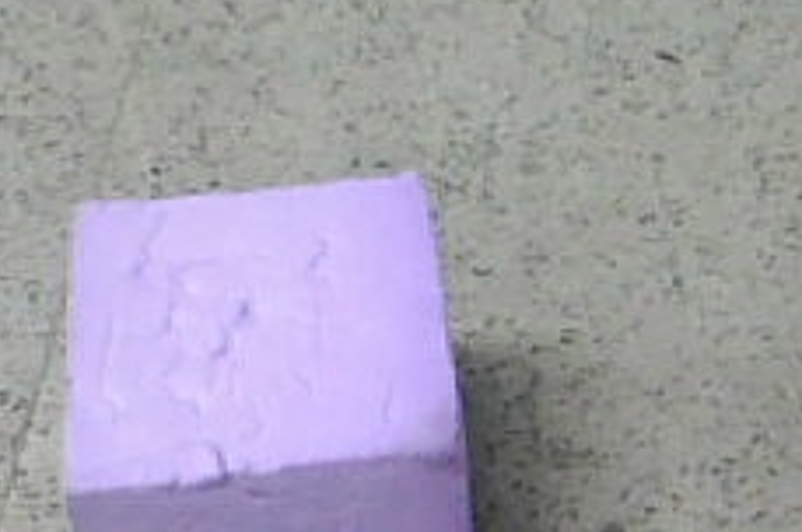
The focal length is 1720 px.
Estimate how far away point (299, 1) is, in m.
0.414
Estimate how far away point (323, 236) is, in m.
0.278
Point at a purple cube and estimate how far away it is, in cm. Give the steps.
Pixel: (264, 404)
Endpoints: (67, 456), (461, 420)
Apparent size = √((461 - 67)² + (456 - 420)²) = 396 px
Actual size ≈ 5.7 cm
Depth = focal length · actual size / apparent size = 1720 · 5.7 / 396 = 24.8 cm
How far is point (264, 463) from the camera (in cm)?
24.8
